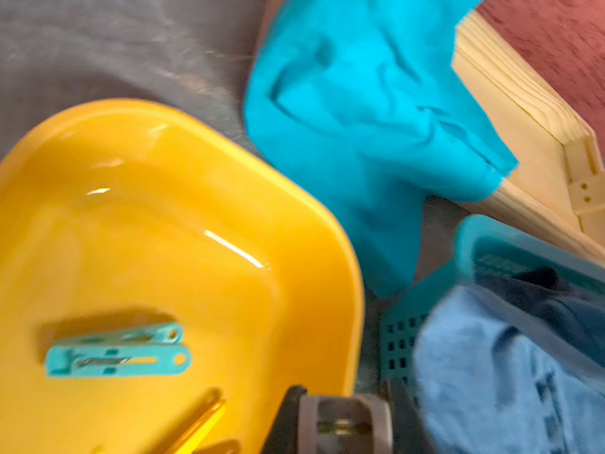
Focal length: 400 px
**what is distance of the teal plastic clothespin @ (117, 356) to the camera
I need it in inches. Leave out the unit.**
7.6

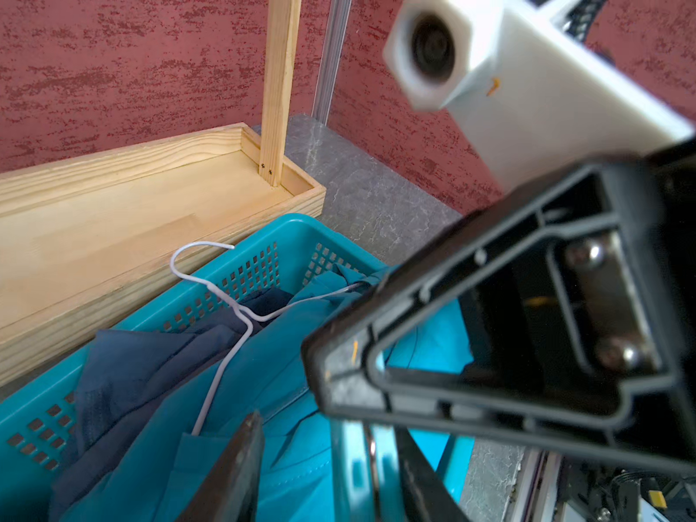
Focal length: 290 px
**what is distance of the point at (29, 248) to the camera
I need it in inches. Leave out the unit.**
12.7

